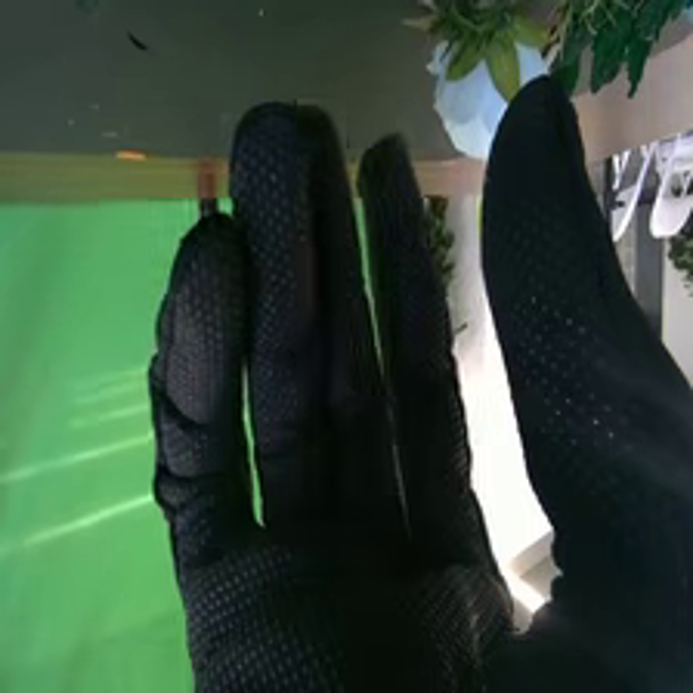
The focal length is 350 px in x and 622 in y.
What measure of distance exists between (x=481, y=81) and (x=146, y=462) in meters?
1.33

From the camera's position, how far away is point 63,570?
3.567 ft

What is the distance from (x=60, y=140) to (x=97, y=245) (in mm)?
1060

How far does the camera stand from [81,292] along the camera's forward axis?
1.08 m

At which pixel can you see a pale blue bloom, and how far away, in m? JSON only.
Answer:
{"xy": [471, 100], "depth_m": 0.141}

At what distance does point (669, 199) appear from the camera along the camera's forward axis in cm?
233.5

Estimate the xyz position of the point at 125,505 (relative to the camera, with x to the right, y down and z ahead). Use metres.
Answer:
(-0.761, 0.308, 1.175)

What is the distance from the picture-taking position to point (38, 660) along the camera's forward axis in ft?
3.48

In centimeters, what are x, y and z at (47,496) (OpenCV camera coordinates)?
(-92.1, 26.2, 105.7)

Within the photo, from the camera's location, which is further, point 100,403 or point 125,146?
point 100,403

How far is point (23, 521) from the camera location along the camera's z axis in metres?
1.03

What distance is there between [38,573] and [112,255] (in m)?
0.59

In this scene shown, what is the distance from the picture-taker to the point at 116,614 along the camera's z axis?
3.842ft

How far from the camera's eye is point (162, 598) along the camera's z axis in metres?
1.25

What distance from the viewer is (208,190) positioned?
0.37 m

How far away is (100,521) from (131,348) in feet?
1.09

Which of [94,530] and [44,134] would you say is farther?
[94,530]
